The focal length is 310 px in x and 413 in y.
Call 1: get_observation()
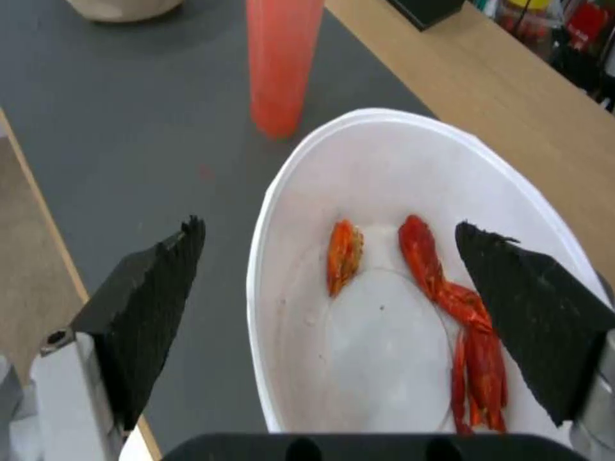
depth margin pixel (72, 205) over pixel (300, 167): 46 mm
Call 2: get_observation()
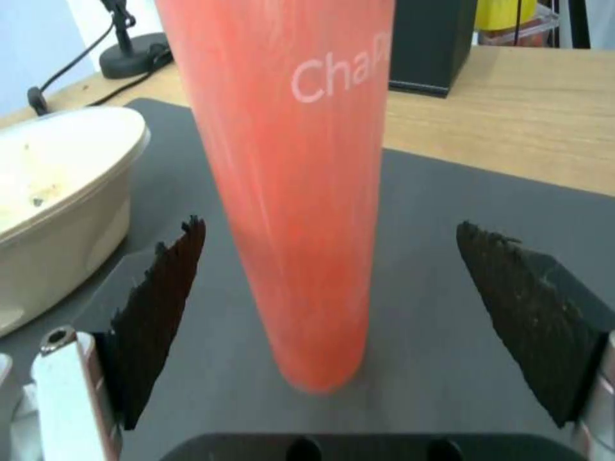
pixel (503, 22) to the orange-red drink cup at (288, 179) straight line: 741 mm
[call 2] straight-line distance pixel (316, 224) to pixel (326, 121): 29 mm
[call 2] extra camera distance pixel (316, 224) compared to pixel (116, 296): 28 mm
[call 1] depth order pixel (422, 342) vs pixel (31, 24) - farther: Pixel (31, 24)
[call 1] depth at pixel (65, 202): 271 mm
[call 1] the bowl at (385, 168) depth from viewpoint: 276 mm
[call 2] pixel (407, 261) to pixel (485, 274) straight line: 95 mm
